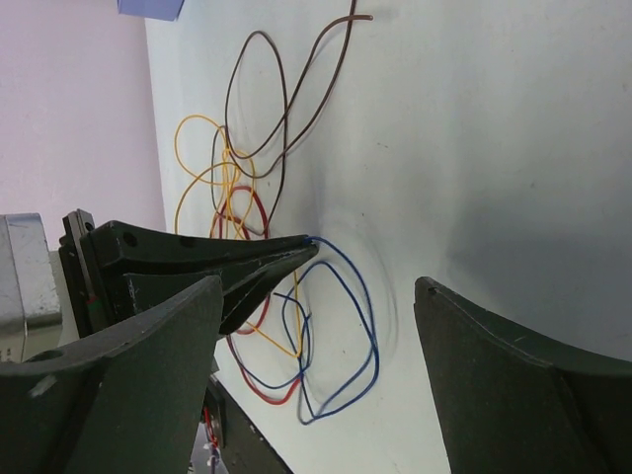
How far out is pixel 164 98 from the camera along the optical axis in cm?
67.0

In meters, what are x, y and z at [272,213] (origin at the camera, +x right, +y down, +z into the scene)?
(-0.038, -0.020, 0.301)

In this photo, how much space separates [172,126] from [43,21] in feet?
1.269

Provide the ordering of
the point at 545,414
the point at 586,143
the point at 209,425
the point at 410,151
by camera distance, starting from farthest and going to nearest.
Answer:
the point at 209,425 > the point at 410,151 > the point at 586,143 > the point at 545,414

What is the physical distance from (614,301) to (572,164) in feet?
0.132

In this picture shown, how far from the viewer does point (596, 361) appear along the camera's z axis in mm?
67

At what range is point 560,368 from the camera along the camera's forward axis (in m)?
0.060

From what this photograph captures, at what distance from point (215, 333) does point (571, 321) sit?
0.380ft

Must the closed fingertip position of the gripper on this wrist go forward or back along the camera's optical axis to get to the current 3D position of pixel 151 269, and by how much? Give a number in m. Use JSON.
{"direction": "forward", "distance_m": 0.032}

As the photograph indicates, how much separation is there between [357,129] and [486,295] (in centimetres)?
10.5

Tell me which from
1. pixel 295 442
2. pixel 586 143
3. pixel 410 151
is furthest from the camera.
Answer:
pixel 295 442

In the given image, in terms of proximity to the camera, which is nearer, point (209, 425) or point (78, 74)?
point (209, 425)

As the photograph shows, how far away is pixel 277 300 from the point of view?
315 millimetres

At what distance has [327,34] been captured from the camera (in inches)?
8.39

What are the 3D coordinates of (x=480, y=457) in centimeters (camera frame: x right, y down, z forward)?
(3.7, 5.1, 8.8)

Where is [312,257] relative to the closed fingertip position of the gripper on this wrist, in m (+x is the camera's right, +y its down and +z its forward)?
(-0.004, -0.005, 0.101)

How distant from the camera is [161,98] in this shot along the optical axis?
2.297ft

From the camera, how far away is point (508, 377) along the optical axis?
7.4 cm

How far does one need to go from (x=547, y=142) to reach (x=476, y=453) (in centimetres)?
9.0

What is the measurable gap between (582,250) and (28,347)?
0.587 feet

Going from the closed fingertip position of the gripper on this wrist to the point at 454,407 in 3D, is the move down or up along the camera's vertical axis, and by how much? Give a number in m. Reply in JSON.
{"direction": "down", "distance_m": 0.029}

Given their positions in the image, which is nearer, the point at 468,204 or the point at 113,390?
the point at 113,390

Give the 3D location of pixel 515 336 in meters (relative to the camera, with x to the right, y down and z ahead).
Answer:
(0.043, 0.022, 0.085)

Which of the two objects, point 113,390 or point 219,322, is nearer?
point 113,390

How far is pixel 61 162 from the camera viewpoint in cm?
75.7

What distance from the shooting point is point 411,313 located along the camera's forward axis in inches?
7.00

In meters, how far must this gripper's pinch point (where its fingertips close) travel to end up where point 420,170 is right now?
0.065
